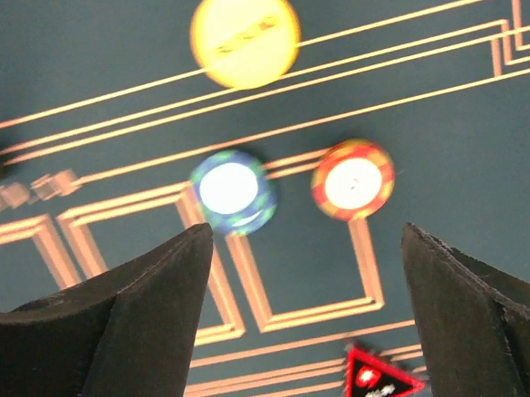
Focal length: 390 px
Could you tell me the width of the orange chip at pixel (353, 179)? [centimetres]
4.1 centimetres.

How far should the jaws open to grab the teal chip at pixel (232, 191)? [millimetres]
41 millimetres.

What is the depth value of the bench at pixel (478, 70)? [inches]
7.9 inches.

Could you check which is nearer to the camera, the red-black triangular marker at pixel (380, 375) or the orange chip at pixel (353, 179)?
The orange chip.

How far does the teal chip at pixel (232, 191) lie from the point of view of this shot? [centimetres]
21.4 centimetres.

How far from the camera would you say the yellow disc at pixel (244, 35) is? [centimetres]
19.4 centimetres.

